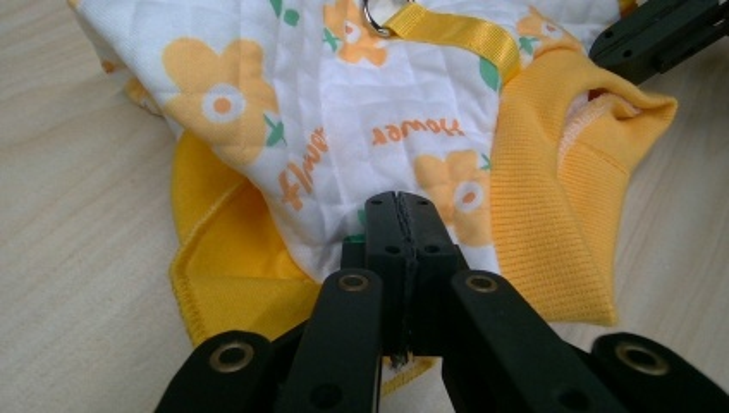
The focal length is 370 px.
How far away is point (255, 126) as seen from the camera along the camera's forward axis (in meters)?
0.08

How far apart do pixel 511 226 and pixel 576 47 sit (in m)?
0.08

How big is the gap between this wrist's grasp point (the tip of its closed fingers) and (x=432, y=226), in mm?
31

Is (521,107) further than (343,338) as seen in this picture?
Yes

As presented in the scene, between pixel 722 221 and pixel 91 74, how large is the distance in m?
0.25

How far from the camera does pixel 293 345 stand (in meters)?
0.07

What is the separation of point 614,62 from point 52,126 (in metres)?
0.20

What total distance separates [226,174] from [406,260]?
0.05 m

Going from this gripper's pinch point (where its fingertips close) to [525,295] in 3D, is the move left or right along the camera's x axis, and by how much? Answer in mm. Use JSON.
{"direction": "right", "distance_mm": 28}

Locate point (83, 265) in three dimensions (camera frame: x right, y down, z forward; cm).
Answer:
(-7.9, 1.7, 10.4)

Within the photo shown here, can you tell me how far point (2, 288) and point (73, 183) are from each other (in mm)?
33

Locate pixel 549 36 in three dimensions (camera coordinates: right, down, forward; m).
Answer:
(0.062, -0.057, 0.124)

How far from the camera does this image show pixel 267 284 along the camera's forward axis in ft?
0.29

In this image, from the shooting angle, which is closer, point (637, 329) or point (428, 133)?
point (428, 133)

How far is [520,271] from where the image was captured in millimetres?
88

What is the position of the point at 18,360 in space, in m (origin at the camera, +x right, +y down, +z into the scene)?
(-0.086, 0.038, 0.092)

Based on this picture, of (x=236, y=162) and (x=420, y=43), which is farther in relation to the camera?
(x=420, y=43)

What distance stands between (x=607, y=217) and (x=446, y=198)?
46mm

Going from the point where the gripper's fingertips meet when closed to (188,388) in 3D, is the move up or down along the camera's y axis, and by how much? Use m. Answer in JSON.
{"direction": "down", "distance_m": 0.017}

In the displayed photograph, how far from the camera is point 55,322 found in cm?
9.7

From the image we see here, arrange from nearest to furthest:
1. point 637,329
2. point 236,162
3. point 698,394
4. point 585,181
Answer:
point 698,394
point 236,162
point 585,181
point 637,329

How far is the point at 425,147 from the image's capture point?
0.10 metres

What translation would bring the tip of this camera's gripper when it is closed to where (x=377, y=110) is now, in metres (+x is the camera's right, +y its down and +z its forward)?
(-0.006, -0.034, -0.011)

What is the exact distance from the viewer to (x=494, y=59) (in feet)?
0.36

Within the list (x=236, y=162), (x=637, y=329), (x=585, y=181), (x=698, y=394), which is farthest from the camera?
(x=637, y=329)

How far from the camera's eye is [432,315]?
3.00 inches

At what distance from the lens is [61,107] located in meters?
0.12
